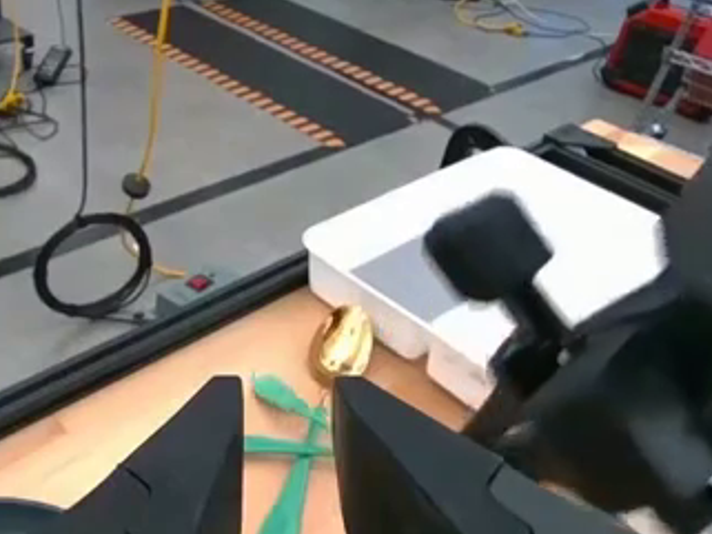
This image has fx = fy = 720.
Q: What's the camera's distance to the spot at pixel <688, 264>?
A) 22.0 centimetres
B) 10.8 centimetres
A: A
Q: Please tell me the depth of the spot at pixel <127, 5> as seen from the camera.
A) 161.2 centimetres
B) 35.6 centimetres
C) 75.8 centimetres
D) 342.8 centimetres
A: D
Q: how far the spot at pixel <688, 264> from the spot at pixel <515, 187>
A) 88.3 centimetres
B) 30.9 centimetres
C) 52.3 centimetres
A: C
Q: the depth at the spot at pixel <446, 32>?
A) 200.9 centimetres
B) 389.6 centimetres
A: B
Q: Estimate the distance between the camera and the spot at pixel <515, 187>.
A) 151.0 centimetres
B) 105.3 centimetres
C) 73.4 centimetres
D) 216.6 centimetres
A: C
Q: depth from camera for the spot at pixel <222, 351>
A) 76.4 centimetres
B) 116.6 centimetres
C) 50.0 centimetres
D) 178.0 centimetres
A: C
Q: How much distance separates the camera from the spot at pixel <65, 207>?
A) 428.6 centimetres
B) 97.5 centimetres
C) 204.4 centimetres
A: C
